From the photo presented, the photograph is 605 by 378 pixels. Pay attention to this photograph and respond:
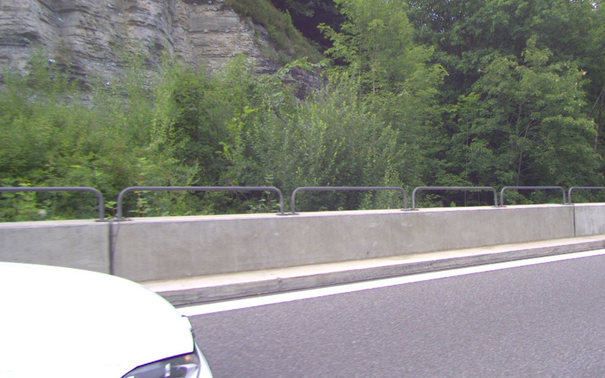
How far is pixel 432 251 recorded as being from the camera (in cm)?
721

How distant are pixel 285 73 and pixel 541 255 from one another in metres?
10.3

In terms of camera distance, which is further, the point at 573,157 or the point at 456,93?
the point at 456,93

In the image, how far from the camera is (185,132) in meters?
14.1

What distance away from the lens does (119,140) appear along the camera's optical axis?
10.1m

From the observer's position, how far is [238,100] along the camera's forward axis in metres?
13.6

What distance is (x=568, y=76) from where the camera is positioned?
20318 millimetres

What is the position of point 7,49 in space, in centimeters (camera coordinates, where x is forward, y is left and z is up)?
(2507, 1690, 769)

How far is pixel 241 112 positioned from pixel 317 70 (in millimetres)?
3928

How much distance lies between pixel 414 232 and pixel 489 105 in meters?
20.5

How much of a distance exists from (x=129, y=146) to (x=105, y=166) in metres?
1.50

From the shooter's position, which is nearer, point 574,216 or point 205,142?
point 574,216

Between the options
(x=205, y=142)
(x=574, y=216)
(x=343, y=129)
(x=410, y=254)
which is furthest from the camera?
(x=205, y=142)

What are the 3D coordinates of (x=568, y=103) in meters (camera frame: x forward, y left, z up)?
(19.30, -12.52, 3.88)

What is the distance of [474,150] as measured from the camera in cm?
2177

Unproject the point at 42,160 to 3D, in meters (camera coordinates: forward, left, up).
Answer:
(8.31, 4.90, 0.52)

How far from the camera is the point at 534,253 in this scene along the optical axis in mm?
7737

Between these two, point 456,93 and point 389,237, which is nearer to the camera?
point 389,237

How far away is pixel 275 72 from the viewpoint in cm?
1345

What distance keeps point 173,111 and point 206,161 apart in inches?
84.9

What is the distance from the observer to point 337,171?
1092 centimetres

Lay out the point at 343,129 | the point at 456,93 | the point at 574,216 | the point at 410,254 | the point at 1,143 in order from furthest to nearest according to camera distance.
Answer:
the point at 456,93, the point at 343,129, the point at 574,216, the point at 1,143, the point at 410,254

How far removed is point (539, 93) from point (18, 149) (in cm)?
2146
